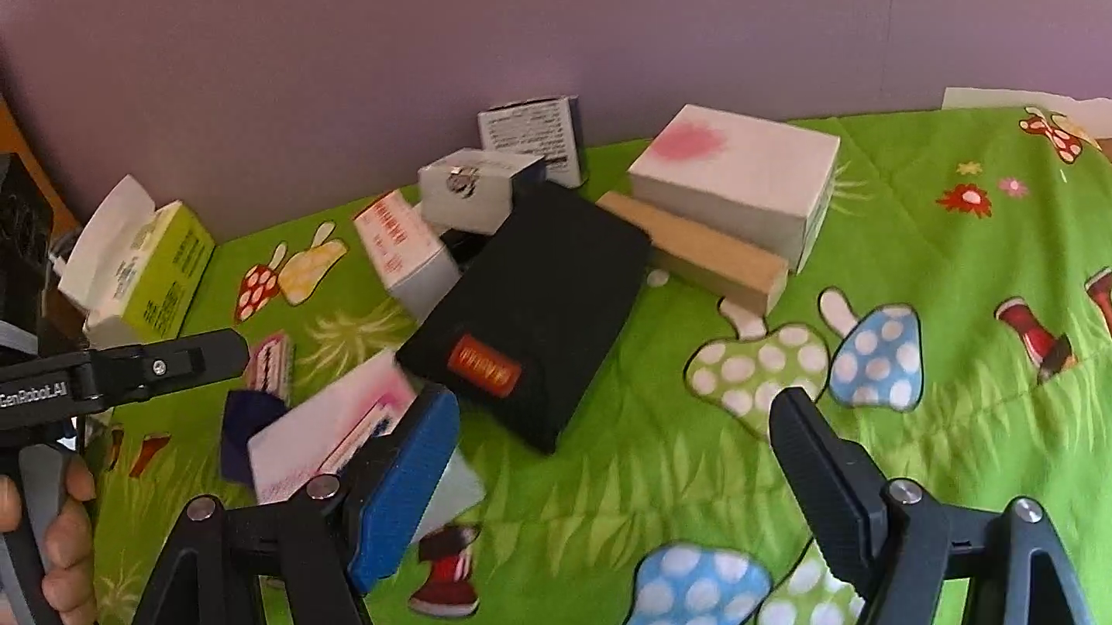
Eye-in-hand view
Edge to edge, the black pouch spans 7 centimetres.
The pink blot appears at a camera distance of 23 centimetres.
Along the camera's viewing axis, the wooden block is 20 centimetres out.
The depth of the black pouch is 16 centimetres.
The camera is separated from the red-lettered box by 20 centimetres.
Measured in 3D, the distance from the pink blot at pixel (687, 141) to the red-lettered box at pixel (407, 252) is 14 centimetres.
